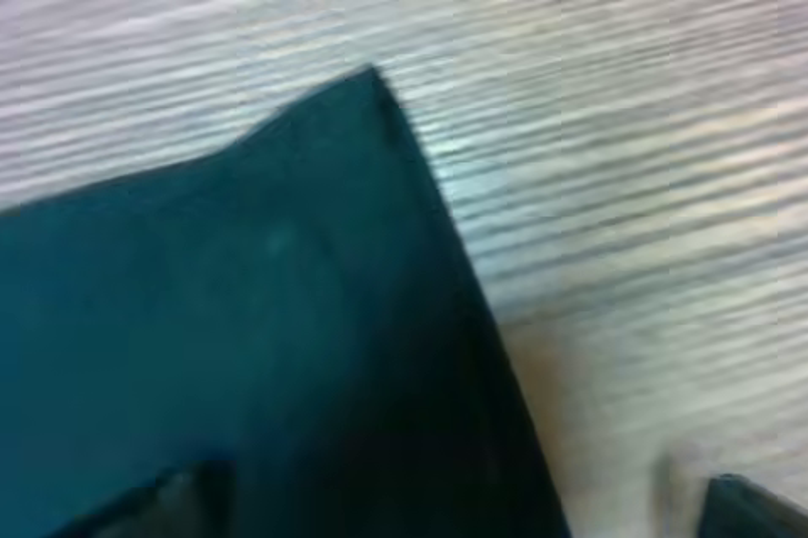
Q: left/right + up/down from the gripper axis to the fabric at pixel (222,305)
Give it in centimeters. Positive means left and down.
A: (+4.9, -2.1)
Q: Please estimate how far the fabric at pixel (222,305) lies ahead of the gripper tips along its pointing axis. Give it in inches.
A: 1.4
